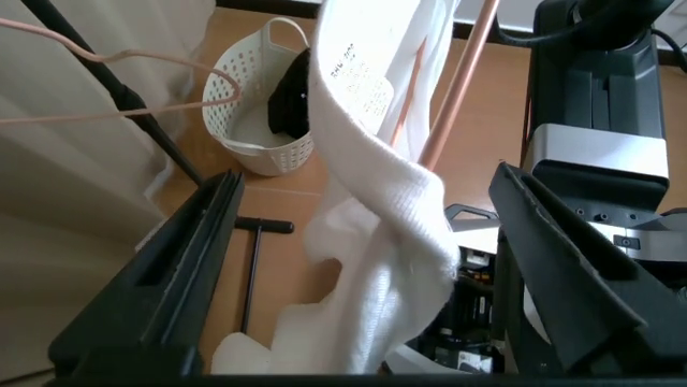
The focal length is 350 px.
Depth to the spot at [290, 205], please.
approx. 1.32 m
need distance the spot at [644, 30] to the spot at [258, 253]
approx. 1.14 m
I'm trying to figure out how much farther back the spot at [258, 253] is than the spot at [644, 30]. Any idea?
approx. 0.82 m
What's the z-distance of the spot at [535, 104] from the camera?
approx. 0.45 m
dist the spot at [290, 205] to the spot at [236, 286]?
approx. 0.34 m
So how far away from us is the spot at [288, 108] in this picture?
approx. 1.21 m
